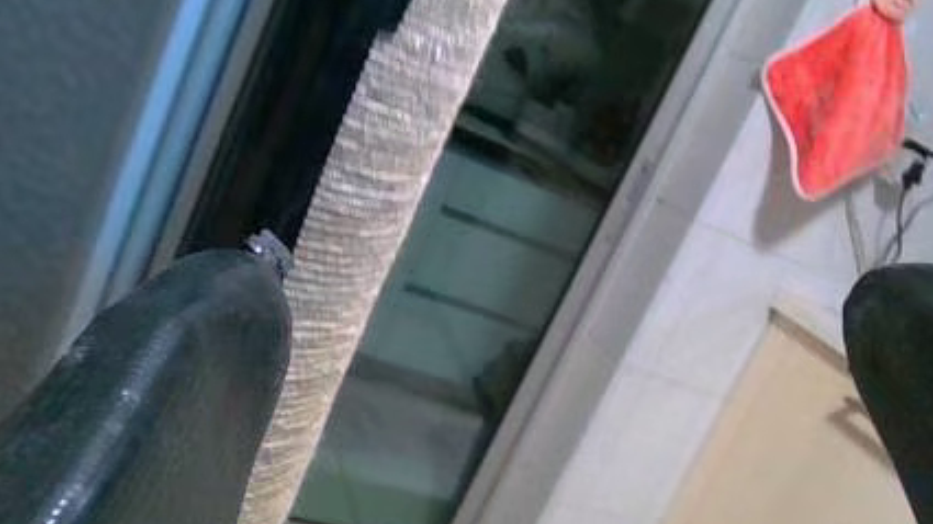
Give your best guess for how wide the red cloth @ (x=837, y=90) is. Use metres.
About 0.171m, judging by the image.

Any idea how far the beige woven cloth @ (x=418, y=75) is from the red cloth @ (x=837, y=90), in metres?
Looks like 1.074m.

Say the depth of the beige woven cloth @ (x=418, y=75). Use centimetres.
The camera is 12.6cm from the beige woven cloth @ (x=418, y=75).

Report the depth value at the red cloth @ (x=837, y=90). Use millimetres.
Looks like 1098mm.

